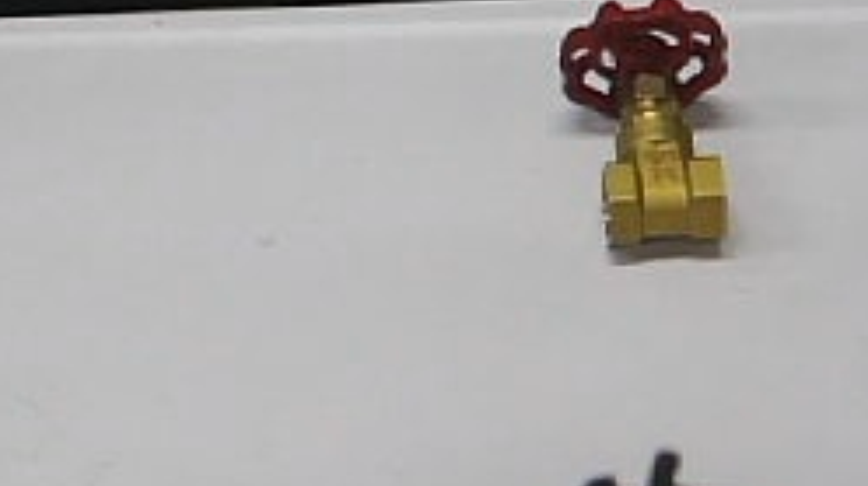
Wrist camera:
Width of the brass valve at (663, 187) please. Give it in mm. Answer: ~28 mm
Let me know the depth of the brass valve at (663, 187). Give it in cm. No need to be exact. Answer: ~48 cm
